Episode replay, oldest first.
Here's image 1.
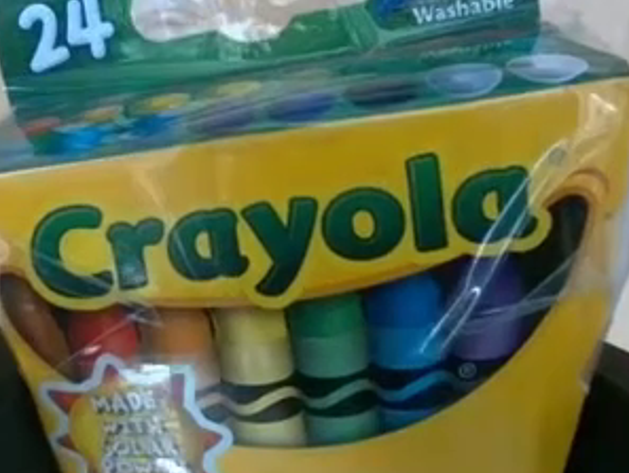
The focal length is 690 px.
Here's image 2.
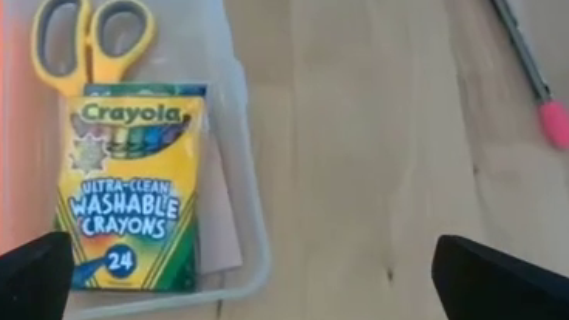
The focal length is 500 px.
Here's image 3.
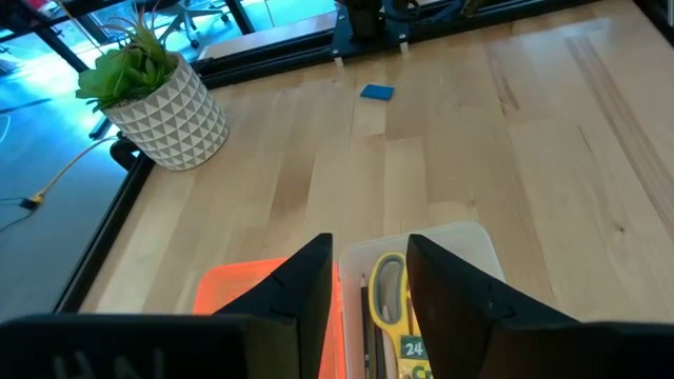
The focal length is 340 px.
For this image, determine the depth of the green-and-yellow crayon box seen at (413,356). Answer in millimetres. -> 241 mm
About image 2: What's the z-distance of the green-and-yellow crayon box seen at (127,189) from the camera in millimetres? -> 235 mm
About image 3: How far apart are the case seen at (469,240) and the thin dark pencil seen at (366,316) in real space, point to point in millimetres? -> 114 mm
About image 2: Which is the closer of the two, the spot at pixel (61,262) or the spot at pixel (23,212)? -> the spot at pixel (61,262)
